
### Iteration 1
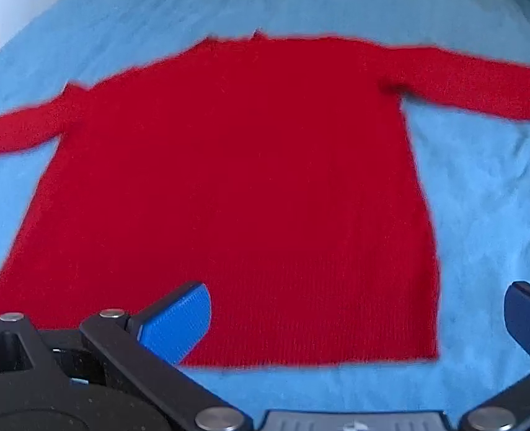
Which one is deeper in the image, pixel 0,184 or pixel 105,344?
Pixel 0,184


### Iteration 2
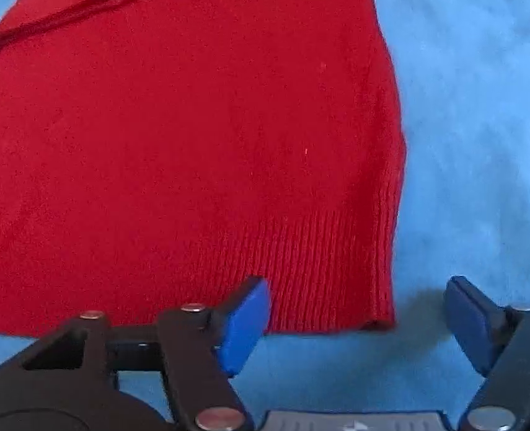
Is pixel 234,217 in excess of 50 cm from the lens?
No

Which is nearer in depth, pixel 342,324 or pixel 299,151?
Pixel 342,324

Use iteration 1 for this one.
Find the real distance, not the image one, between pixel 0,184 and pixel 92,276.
32.4 cm

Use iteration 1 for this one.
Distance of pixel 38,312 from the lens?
44.4 cm

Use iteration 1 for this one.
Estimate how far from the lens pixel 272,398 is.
33.6 cm

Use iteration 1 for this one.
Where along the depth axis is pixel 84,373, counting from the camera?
9.0 cm

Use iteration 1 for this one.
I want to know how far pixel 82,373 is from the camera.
9.0 cm

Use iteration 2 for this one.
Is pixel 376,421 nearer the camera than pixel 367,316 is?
Yes

